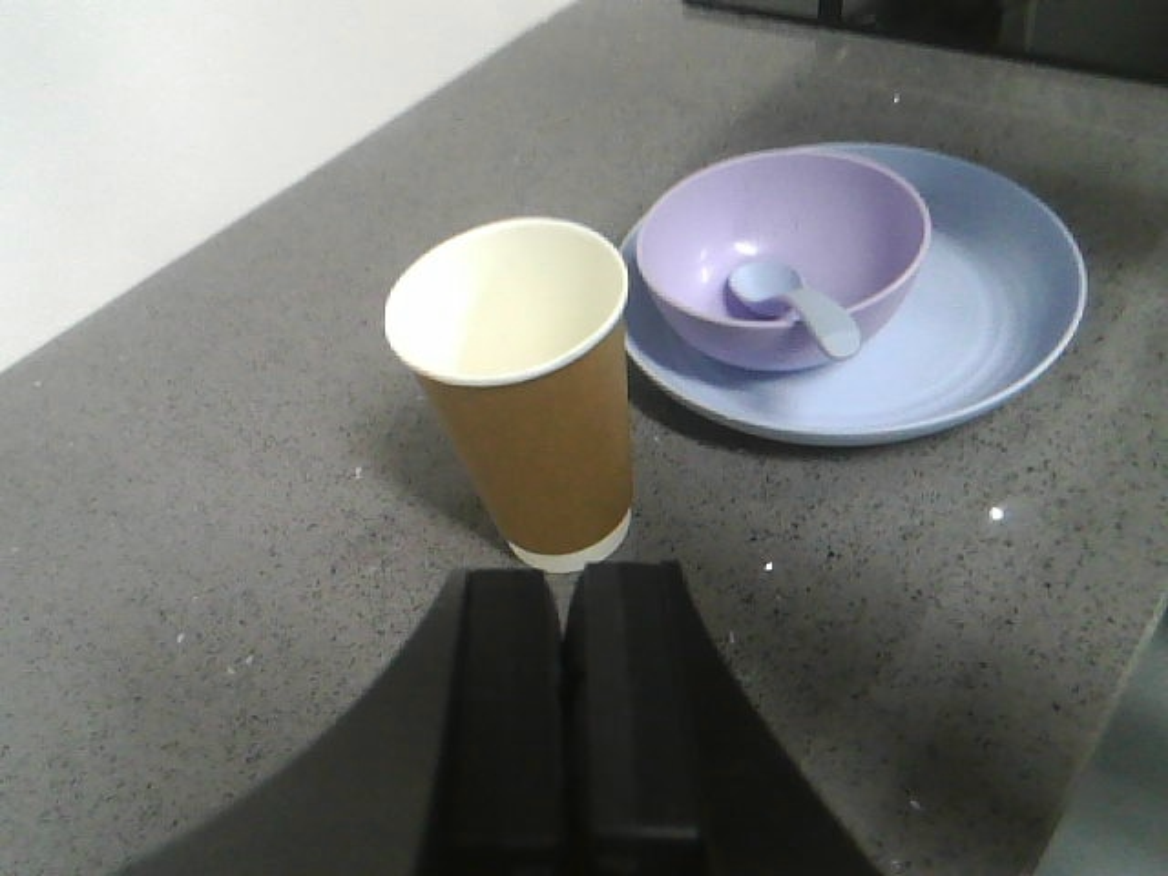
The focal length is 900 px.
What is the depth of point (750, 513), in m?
0.396
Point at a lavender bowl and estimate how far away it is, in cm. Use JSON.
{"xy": [833, 214], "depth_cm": 47.2}
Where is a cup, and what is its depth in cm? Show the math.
Pixel: (504, 323)
Endpoints: (504, 222), (513, 552)
Span in pixels = sqrt((513 - 504)**2 + (552 - 222)**2) = 330 px
Actual span ~ 14.4 cm
Distance from the camera = focal length * actual span / span in pixels = 900 * 14.4 / 330 = 39.3 cm
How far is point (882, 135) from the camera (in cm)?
58.4
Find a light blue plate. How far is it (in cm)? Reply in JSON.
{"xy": [991, 311], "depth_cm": 44.3}
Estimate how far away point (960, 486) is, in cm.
38.7
